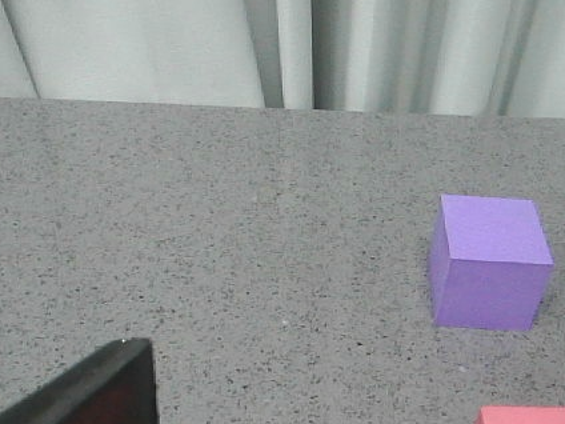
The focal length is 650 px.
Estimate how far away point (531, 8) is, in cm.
59.6
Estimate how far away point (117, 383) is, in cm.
8.8
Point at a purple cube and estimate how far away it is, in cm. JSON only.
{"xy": [491, 259], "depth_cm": 37.8}
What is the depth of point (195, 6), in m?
0.541
